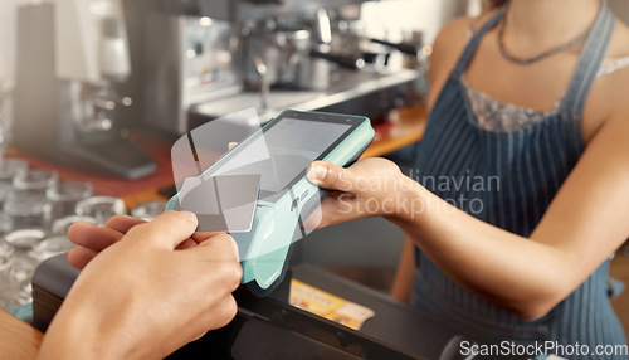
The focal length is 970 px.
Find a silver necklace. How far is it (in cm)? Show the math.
Position in the image: (541, 54)
Opposite edges: (498, 44), (583, 42)
Apparent size = √((583 - 498)² + (44 - 42)²) = 85 px
Actual size ≈ 11.9 cm
Depth = focal length · actual size / apparent size = 970 · 11.9 / 85 = 135.8 cm
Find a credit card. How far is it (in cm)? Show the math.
Position in the image: (220, 202)
Opposite edges: (178, 200), (256, 202)
Apparent size = √((256 - 178)² + (202 - 200)²) = 78 px
Actual size ≈ 7.2 cm
Depth = focal length · actual size / apparent size = 970 · 7.2 / 78 = 89.5 cm
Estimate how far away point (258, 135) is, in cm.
99.5
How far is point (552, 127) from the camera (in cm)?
137.4
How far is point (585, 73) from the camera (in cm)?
133.8
